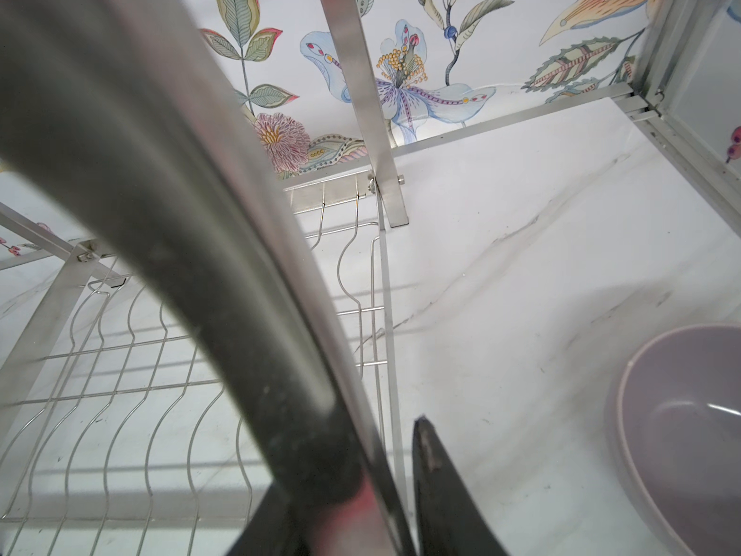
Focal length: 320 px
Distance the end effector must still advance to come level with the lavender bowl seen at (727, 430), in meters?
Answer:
0.053 m in the pointing direction.
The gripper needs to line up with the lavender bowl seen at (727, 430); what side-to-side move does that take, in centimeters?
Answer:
Probably 20.4 cm to the right.
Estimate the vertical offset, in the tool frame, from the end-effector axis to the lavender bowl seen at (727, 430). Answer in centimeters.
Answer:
It's 7.3 cm down.
